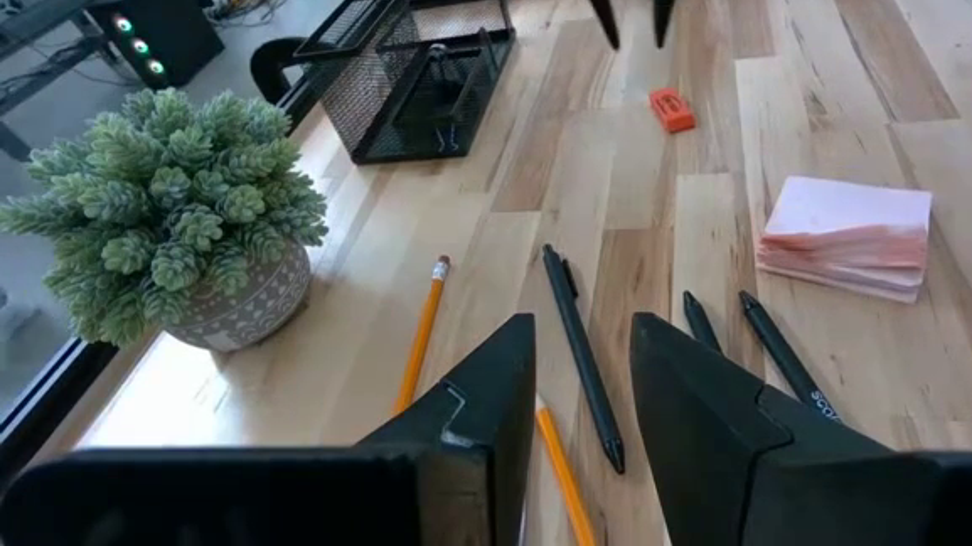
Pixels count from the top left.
### In a left-to-right mirrored copy of this picture, which half holds the eraser: left or right?
Left

### Bucketing x into two bins where bin 0 is the right half, which does the eraser fall in, column 0 or column 1?
Column 0

